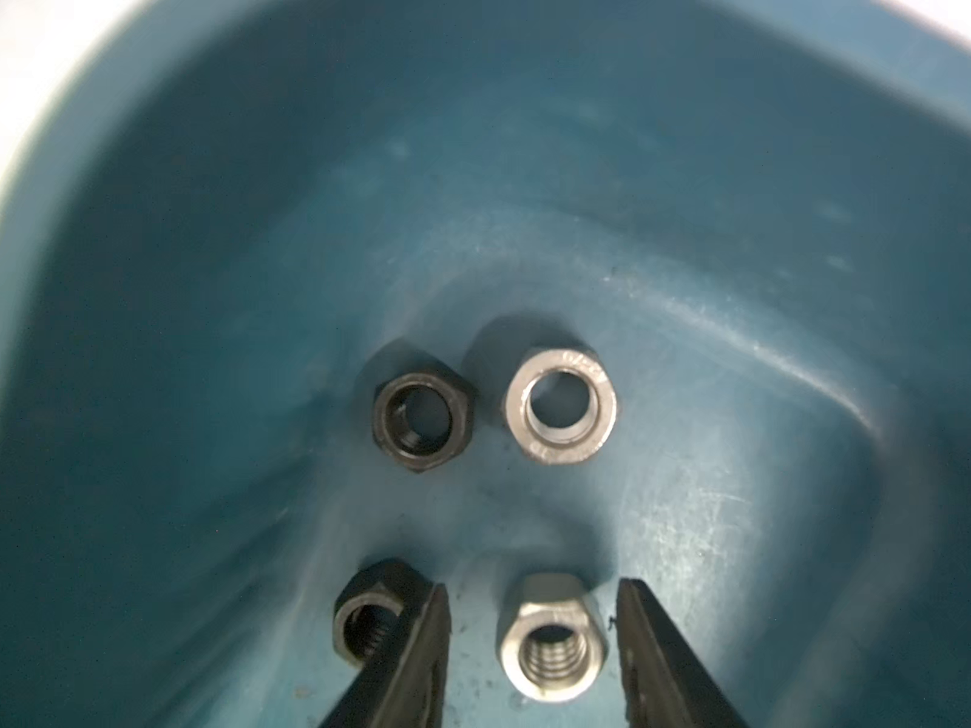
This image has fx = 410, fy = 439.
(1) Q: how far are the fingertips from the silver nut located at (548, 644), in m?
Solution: Close to 0.016 m.
